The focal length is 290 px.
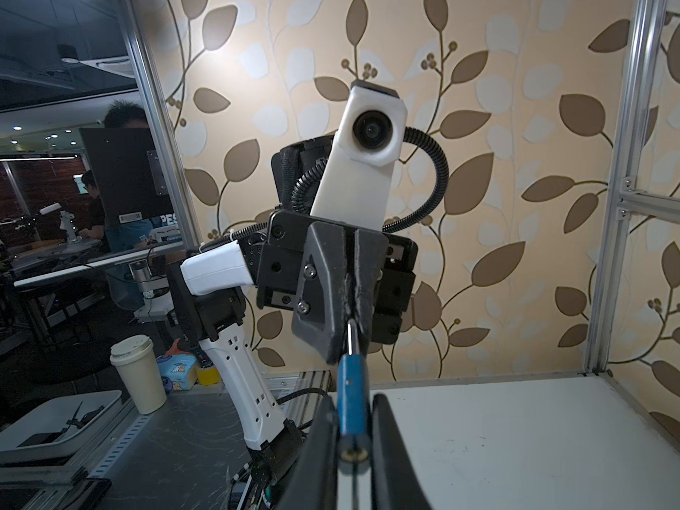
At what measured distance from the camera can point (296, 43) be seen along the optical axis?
2.031 feet

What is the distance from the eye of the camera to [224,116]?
2.236 ft

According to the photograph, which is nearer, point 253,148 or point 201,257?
point 201,257

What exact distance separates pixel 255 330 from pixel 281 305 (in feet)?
2.281

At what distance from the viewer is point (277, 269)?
0.630 feet

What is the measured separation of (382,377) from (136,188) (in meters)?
0.850

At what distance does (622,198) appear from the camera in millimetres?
600

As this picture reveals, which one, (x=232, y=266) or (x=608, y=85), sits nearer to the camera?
(x=232, y=266)

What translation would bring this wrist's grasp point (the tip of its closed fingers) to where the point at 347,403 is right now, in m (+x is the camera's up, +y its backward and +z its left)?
(0.008, 0.012, 0.002)

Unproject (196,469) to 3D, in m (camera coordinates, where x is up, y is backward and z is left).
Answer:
(-0.434, -0.647, 0.307)

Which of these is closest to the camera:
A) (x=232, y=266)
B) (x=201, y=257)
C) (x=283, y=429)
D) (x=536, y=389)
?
(x=232, y=266)

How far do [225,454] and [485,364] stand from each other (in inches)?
27.47

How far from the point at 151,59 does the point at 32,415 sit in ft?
4.564

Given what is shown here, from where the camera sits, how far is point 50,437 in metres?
1.115

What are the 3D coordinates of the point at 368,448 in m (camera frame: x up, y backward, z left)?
(-0.047, -0.075, -0.008)

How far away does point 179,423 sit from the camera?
0.773 m

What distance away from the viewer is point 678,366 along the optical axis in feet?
1.739

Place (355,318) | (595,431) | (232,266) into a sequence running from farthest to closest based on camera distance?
(595,431) > (232,266) > (355,318)

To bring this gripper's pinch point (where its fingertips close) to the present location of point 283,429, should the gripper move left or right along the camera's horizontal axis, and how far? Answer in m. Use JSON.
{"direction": "left", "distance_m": 0.105}

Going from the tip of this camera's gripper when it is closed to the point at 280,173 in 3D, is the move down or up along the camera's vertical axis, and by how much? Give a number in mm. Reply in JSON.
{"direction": "up", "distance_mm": 124}

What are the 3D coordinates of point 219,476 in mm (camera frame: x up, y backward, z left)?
(-433, -622, 248)

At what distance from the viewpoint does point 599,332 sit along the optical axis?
71.0cm

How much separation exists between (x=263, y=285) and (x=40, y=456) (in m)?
1.392

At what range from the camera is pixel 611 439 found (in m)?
0.556

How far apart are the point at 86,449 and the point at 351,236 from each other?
3.137 ft

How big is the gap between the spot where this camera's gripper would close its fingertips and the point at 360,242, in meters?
0.090
